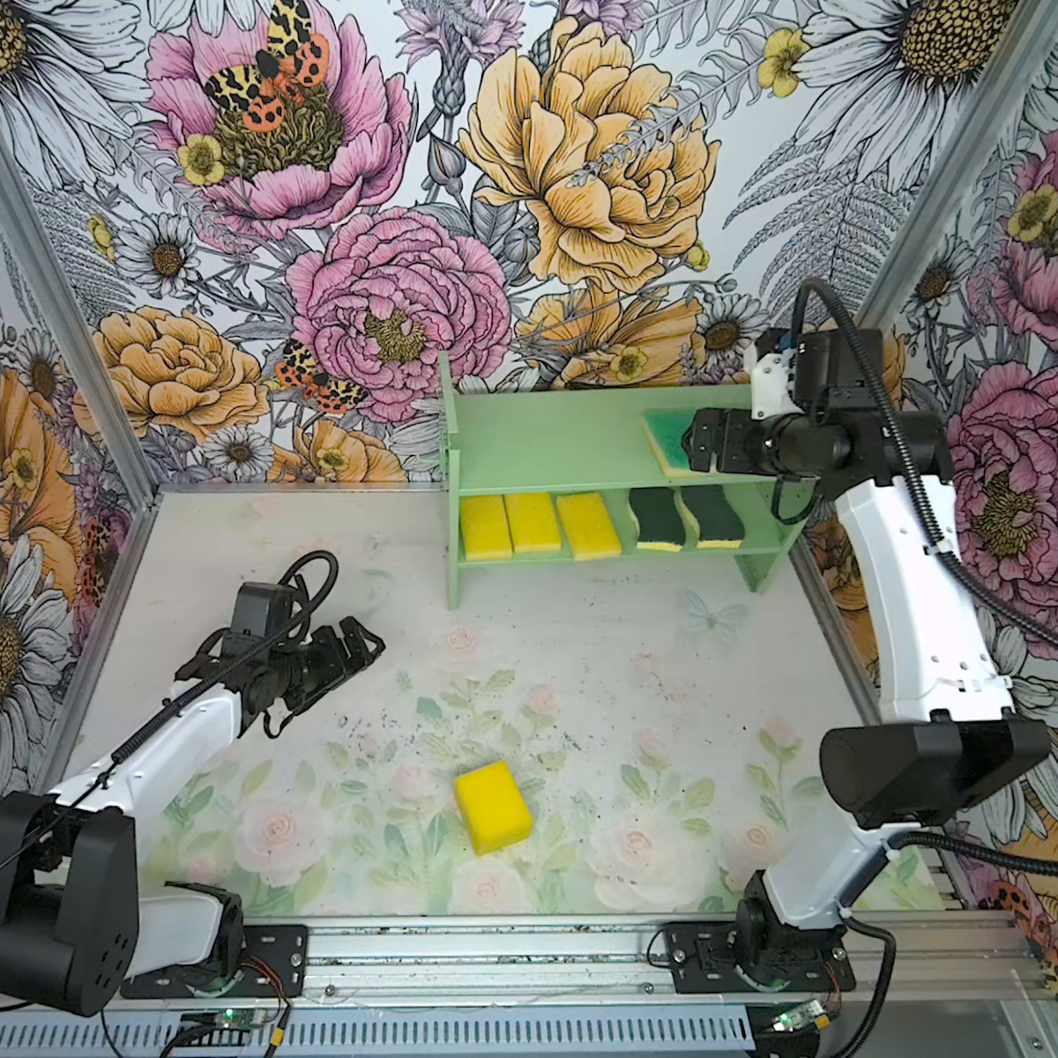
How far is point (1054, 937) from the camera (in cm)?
73.5
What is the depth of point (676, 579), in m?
1.12
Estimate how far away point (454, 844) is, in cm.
84.0
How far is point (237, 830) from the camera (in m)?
0.85
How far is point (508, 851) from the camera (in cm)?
82.8
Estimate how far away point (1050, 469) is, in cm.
74.2
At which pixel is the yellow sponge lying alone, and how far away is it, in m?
(496, 815), 0.823 m
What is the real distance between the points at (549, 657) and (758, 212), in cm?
68.7
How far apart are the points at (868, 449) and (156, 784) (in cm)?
59.1
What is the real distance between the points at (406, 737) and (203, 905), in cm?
36.0
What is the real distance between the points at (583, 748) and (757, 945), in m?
0.30
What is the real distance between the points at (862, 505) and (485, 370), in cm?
69.0
